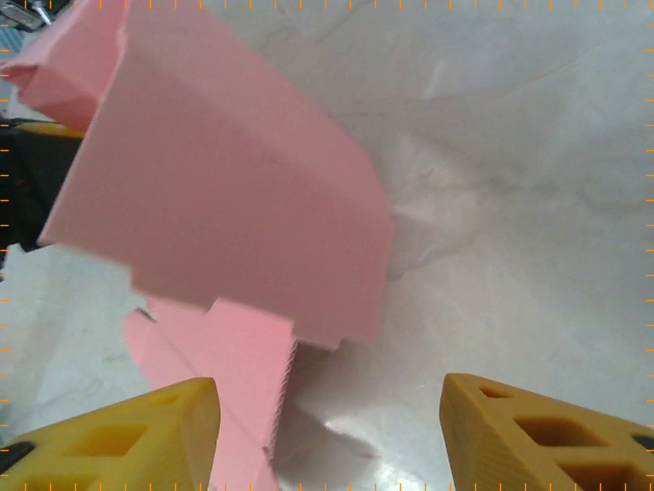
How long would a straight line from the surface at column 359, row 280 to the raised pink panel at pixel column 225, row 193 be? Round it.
Around 2 inches.
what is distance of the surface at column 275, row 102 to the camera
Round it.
Around 5 inches.
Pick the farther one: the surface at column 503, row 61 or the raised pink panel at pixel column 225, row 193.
The surface at column 503, row 61.
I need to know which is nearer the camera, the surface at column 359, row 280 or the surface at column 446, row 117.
The surface at column 359, row 280.
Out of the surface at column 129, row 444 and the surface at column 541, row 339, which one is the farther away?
The surface at column 541, row 339.
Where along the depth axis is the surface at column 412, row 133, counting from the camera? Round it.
Around 7 inches.
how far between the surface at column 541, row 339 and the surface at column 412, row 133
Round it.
Around 4 inches.
